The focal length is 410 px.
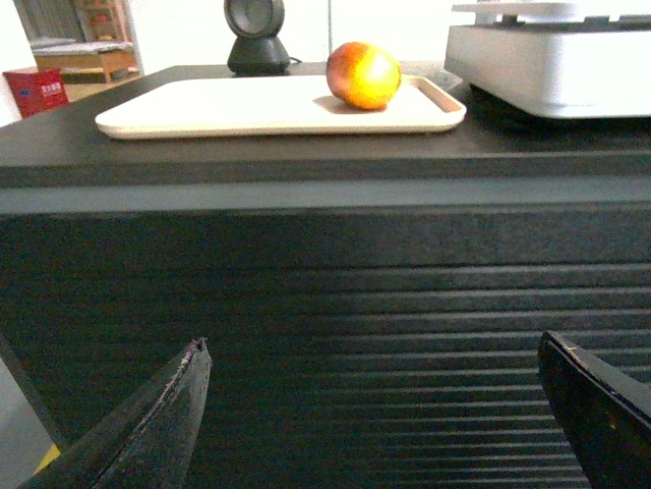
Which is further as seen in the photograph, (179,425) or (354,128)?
(354,128)

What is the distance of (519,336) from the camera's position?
337mm

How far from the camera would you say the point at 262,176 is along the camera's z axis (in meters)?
0.282

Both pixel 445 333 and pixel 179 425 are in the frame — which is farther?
pixel 445 333

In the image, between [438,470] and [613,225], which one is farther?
[438,470]

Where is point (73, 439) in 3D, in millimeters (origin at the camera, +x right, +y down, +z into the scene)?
(-270, 194, 421)

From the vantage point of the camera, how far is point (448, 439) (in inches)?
15.85

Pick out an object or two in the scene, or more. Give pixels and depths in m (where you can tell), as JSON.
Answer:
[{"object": "flat beige rectangular tray", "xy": [254, 107]}, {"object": "red-and-orange oval mango", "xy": [363, 74], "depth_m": 0.361}]

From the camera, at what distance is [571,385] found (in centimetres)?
8.0

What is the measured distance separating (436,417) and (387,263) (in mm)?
178

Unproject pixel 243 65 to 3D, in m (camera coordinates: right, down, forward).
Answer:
(-0.148, -0.304, 0.662)

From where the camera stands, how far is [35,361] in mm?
364

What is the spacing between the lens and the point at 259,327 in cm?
33.3

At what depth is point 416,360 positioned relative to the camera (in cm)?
35.2

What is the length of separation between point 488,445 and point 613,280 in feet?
0.680

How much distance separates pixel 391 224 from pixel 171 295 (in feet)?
0.589

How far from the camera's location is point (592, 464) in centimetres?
7.6

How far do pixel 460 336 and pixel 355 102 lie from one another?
0.226 metres
